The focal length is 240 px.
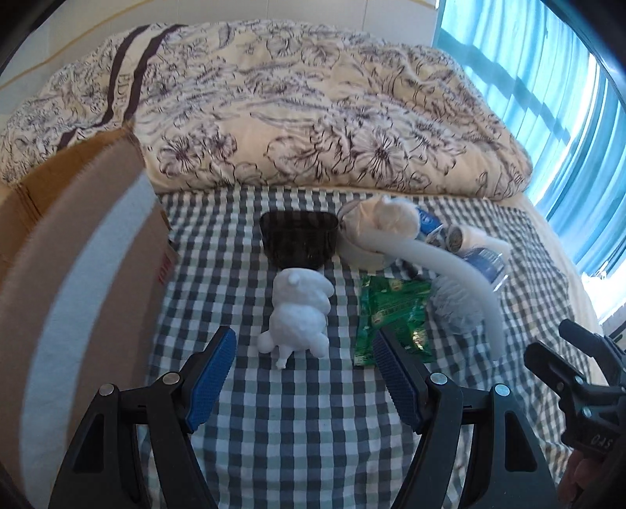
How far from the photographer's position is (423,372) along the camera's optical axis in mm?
75

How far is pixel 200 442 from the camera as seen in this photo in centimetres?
13.1

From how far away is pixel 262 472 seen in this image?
0.12m

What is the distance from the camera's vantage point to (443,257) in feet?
0.59

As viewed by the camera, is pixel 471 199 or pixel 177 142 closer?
pixel 177 142

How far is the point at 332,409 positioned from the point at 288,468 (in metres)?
0.06

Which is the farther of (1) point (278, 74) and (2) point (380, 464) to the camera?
(1) point (278, 74)

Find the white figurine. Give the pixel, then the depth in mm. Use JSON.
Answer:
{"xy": [299, 315], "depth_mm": 174}

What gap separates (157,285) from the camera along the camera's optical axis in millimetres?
181

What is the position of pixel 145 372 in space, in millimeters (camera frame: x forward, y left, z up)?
(150, 126, -83)

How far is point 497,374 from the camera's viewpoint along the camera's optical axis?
168 millimetres

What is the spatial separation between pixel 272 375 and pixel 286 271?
0.271ft

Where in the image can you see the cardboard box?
(74,282)

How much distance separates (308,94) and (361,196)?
0.21 m

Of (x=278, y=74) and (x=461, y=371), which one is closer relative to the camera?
(x=461, y=371)

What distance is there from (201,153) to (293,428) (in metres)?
0.32

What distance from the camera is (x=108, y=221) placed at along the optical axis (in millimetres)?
112

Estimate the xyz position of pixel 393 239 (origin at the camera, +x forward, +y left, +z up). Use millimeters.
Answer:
(216, -85, 28)

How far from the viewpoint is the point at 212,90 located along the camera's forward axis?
37.0 centimetres
